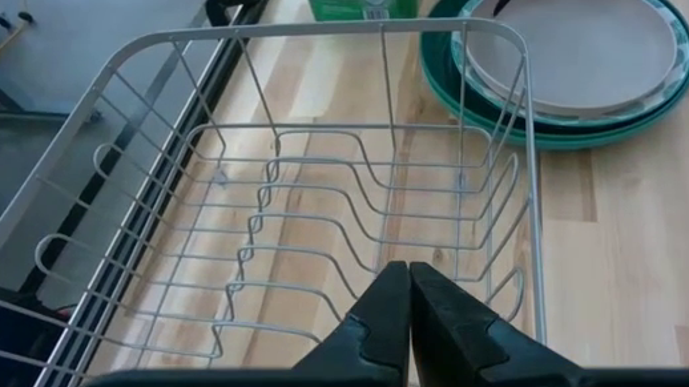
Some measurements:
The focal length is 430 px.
<question>Please report the distance between the lens and the surface at <329, 63>.
a) 17.0 cm
b) 29.8 cm
c) 52.4 cm
d) 92.0 cm</question>
<answer>c)</answer>
<question>Depth ordering question: the surface at <270, 210> in front of the surface at <41, 56> relative to the camera?
a) No
b) Yes</question>
<answer>b)</answer>
<question>Is the camera more than 15 cm away from the surface at <351, 297>?
a) No
b) Yes</question>
<answer>b)</answer>
<question>Please estimate how far the surface at <270, 210> lies from the surface at <431, 369>.
a) 16.7 cm
b) 7.9 cm
c) 73.9 cm
d) 35.1 cm</question>
<answer>d)</answer>
<question>Please tell me whether the surface at <431, 369> or the surface at <621, 80> is farther from the camera.
a) the surface at <621, 80>
b) the surface at <431, 369></question>
<answer>a)</answer>
<question>how far away is the surface at <121, 358> from the camera in this shot
a) 54.6 cm
b) 36.6 cm</question>
<answer>b)</answer>
